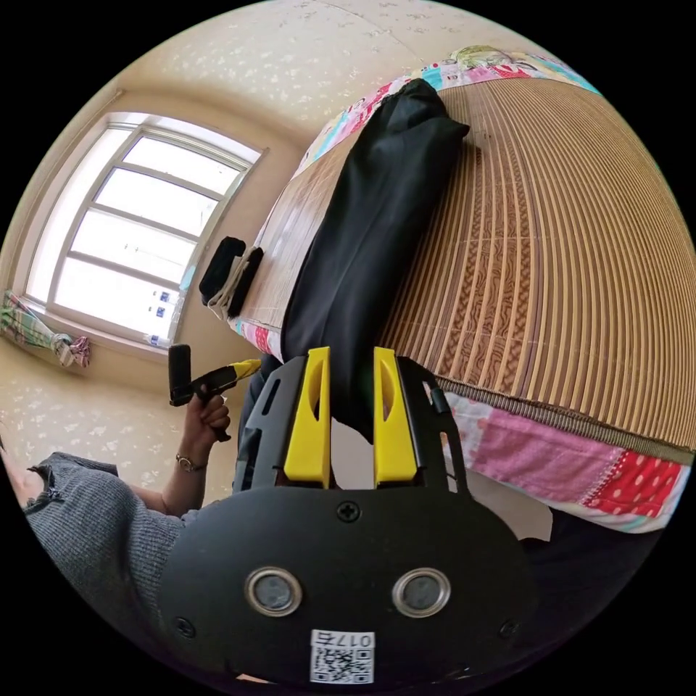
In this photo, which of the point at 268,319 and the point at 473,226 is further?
the point at 268,319

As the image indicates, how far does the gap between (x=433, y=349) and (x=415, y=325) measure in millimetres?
34

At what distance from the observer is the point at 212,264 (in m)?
0.735

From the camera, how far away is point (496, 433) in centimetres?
12.4

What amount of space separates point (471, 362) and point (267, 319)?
515mm

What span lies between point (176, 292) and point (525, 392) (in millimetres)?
1926

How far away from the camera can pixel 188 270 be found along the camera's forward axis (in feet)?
4.026

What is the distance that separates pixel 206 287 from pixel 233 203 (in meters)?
1.052

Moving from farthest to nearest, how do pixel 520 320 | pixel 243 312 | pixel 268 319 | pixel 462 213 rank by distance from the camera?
pixel 243 312 → pixel 268 319 → pixel 462 213 → pixel 520 320

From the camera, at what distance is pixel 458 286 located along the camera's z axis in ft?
0.565

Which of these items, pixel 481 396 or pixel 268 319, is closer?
pixel 481 396

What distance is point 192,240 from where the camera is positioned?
120.1 cm

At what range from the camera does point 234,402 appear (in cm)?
159.3

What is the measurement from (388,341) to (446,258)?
0.368 ft

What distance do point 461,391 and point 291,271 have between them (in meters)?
0.482

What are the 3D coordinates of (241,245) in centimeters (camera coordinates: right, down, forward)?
(-47.5, -49.5, 75.8)

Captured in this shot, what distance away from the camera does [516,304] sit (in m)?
0.129

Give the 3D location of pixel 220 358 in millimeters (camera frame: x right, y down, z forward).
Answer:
(-1060, 25, 1500)

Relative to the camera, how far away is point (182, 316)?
49.95 inches

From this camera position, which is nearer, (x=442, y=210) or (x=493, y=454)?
(x=493, y=454)

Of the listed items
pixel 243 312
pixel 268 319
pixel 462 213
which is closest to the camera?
pixel 462 213

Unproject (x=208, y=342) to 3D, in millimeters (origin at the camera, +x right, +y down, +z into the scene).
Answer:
(-1129, -106, 1425)

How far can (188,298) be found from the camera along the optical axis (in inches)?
49.74
